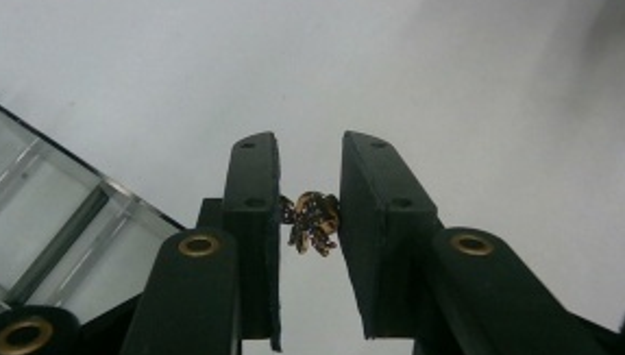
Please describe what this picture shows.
A dark two-jawed gripper is positioned around a small, shiny brown-and-gold object over a pale surface, with part of a clear, dark-edged item at the left.

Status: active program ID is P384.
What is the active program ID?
The active program ID is P384.

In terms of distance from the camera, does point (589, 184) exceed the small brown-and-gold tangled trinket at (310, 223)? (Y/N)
Y

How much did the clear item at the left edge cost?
I can't tell its price from the photo.

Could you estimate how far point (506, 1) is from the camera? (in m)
0.298 m

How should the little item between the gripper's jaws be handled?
Gently, with a light grip.

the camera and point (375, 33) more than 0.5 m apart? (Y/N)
N

